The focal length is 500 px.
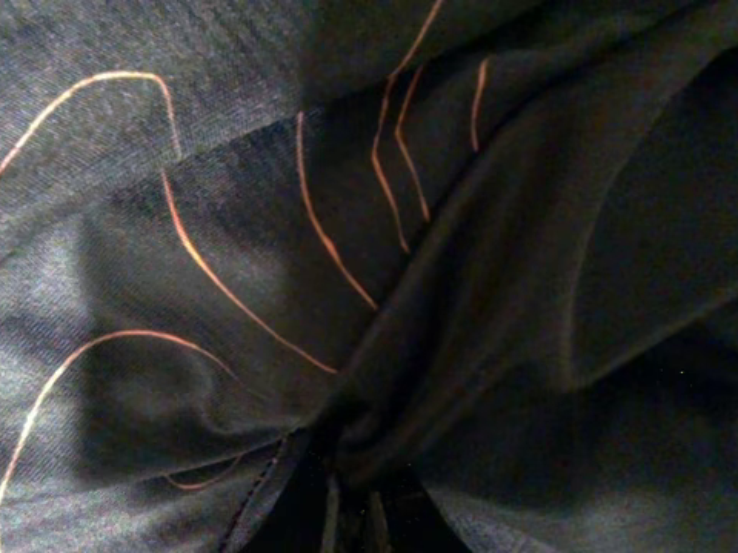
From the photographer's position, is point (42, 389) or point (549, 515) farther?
point (549, 515)

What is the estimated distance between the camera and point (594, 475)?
0.096m

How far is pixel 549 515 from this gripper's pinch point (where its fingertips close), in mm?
40

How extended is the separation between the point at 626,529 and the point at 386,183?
83mm

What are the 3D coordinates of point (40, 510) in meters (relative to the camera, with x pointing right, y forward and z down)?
(-0.052, 0.077, 0.037)

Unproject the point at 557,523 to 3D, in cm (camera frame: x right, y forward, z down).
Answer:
(3.6, 9.6, 4.7)

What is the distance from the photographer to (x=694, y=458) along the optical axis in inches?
3.94

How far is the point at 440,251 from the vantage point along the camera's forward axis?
7.9 centimetres

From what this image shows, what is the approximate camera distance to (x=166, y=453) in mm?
78

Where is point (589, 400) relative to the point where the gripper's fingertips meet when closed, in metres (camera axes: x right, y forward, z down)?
(0.047, 0.003, -0.010)

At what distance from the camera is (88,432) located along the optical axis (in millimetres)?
73

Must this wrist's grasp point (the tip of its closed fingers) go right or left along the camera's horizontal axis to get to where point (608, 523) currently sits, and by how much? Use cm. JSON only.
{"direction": "right", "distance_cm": 5.0}

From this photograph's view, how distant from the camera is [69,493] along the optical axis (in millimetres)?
77

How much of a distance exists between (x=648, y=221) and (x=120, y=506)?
102 millimetres

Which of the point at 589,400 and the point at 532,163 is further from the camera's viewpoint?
the point at 589,400

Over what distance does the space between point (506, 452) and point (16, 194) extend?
3.47 inches

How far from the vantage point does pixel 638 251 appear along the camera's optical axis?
89mm

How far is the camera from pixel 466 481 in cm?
9.2

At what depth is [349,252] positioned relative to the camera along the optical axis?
0.254 feet

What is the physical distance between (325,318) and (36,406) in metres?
0.044

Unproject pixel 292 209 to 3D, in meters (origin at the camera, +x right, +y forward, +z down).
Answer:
(-0.011, 0.073, -0.010)

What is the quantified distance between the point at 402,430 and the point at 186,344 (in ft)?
0.125

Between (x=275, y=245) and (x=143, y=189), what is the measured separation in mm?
20
